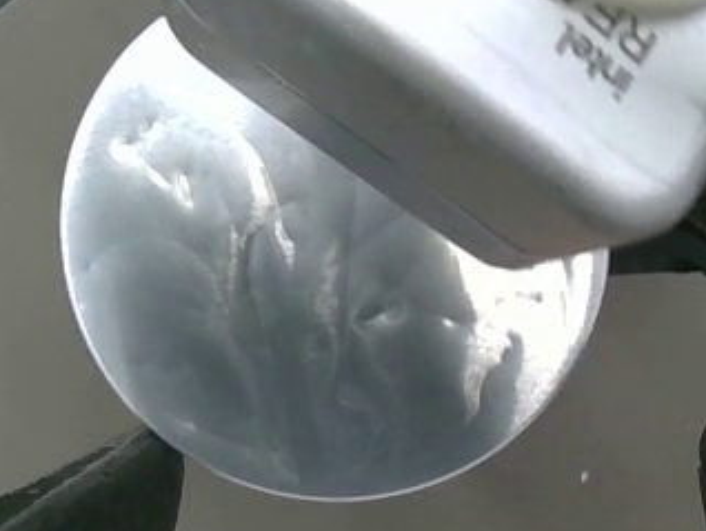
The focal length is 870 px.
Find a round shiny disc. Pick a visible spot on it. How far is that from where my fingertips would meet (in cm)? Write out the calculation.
Where the fingertips would meet: at (437, 452), depth ≈ 14.9 cm
Round shiny disc: at (294, 332), depth ≈ 13.3 cm
Forward = object depth − fingertip depth = 13.3 − 14.9 = -1.6 cm
Right of the fingertips ≈ -2.2 cm
Down from the fingertips ≈ -2.0 cm
Straight-line distance = √(forward² + right² + down²) = √((-1.6)² + (-2.2)² + (-2.0)²) = 3.4 cm
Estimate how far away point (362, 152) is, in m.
0.069
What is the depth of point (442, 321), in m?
0.137
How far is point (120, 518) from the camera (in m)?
0.122
